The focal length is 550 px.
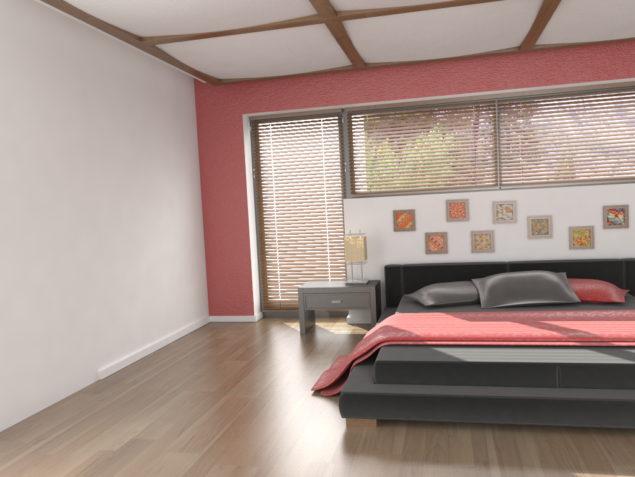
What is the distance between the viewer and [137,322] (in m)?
4.42

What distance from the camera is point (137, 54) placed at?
15.0 ft

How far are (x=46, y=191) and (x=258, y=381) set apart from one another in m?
1.82

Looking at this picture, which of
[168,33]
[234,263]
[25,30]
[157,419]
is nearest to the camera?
[157,419]

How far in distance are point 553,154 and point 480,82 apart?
37.2 inches

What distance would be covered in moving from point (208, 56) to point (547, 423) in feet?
11.2

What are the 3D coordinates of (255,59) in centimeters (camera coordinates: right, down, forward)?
(-49, -140, 432)

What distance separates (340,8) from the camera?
3.48m

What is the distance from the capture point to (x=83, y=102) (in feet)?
12.6

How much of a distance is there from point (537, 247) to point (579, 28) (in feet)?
6.02

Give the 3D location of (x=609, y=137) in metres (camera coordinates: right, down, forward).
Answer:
(2.66, -0.92, 5.00)

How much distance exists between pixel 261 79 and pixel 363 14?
185cm

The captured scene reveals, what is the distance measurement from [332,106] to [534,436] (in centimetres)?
362

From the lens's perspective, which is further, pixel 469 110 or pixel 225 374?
pixel 469 110

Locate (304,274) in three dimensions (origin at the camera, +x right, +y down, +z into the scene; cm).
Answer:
(-14, 37, 567)

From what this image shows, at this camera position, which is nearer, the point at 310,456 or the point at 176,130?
the point at 310,456

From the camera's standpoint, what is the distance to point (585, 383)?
107 inches

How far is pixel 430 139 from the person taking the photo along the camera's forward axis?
5.36 m

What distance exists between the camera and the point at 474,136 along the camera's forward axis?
5.22 metres

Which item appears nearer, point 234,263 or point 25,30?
point 25,30

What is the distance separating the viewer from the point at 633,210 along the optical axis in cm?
470

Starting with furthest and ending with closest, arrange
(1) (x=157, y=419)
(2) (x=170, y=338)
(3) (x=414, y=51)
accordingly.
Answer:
(2) (x=170, y=338)
(3) (x=414, y=51)
(1) (x=157, y=419)

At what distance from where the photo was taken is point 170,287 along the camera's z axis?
16.3ft
